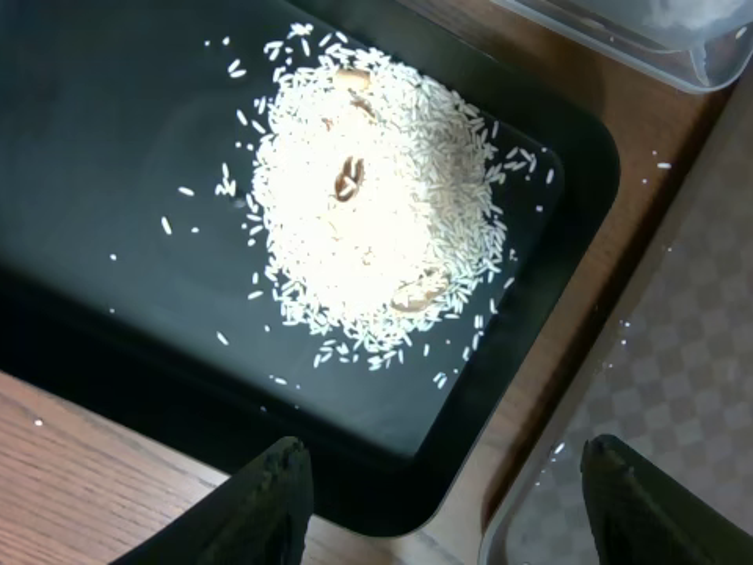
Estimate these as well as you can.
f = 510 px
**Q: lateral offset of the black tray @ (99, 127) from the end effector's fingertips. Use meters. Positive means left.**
+0.146

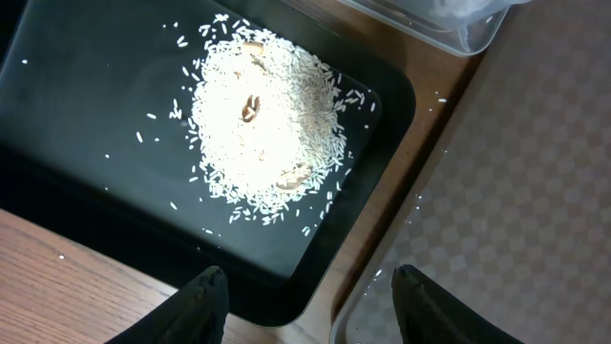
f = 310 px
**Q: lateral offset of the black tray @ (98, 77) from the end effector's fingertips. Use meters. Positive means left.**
+0.146

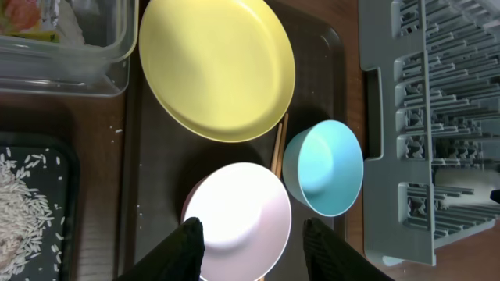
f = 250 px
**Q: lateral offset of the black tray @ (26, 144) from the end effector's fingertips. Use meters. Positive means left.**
+0.178

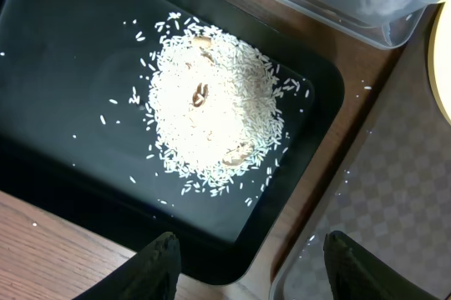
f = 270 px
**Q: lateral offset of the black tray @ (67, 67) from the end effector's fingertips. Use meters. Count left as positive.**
+0.146

